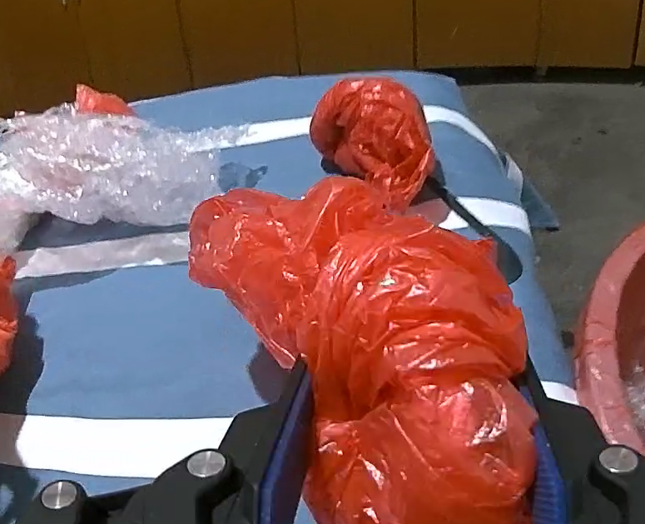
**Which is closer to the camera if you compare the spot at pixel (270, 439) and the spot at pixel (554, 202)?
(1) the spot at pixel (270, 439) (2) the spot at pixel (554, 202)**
1

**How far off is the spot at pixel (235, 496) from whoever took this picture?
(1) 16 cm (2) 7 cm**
2

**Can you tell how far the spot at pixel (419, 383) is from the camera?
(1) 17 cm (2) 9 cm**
2

